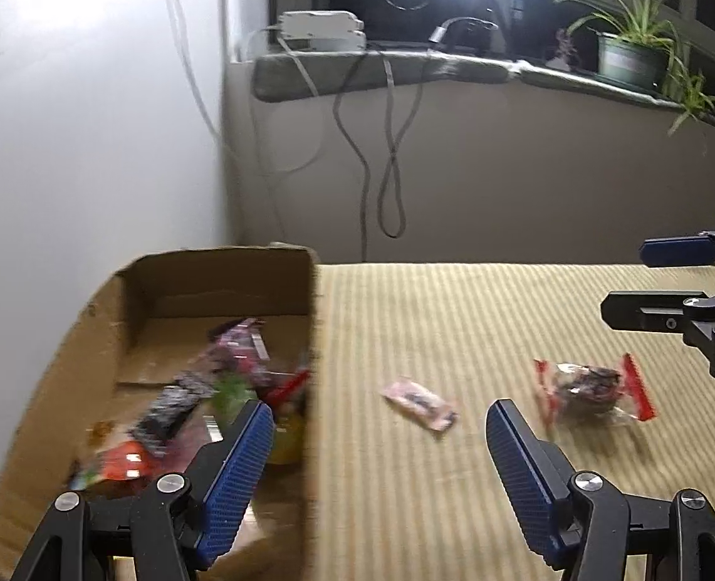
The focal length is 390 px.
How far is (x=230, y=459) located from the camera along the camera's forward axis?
0.085 metres

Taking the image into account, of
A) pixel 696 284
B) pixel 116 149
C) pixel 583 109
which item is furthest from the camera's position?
pixel 583 109

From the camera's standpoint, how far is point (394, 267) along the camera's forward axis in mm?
370

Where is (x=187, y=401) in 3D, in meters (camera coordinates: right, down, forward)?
(-0.087, 0.055, 0.177)

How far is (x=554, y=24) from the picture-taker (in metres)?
0.996

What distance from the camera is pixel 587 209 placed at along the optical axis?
2.153 feet

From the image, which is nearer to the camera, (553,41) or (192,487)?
(192,487)

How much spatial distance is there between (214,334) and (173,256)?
0.079m

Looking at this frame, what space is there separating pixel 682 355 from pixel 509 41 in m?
1.279

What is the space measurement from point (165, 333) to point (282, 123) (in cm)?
42.6

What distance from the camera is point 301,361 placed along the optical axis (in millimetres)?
269

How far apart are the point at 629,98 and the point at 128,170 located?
797mm

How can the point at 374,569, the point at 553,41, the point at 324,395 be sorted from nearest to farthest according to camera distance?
the point at 374,569, the point at 324,395, the point at 553,41

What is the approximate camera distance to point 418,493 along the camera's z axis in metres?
0.192

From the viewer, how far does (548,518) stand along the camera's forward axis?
0.061 meters

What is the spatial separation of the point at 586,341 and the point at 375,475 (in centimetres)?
21.0

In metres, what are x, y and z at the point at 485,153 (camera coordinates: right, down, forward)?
(0.217, -0.237, 0.604)

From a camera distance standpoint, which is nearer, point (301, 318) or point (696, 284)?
point (301, 318)

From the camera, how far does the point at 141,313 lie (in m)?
0.295

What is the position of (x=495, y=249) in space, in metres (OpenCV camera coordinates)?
(0.267, -0.080, 0.710)

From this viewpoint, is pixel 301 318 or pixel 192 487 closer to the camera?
pixel 192 487

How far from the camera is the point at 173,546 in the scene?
0.174 feet

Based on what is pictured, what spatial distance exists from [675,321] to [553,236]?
636mm
